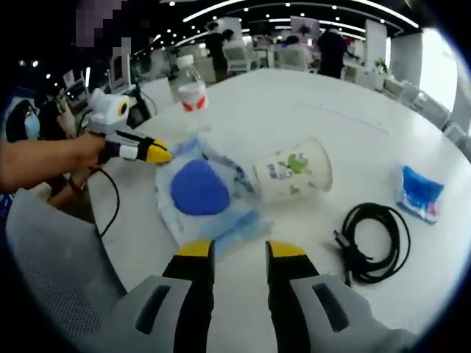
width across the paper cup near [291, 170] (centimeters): 5.5
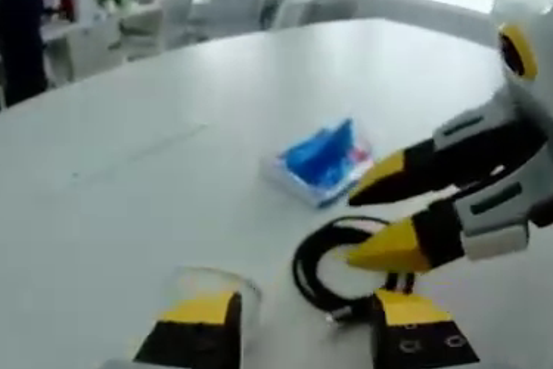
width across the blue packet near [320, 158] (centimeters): 8.6
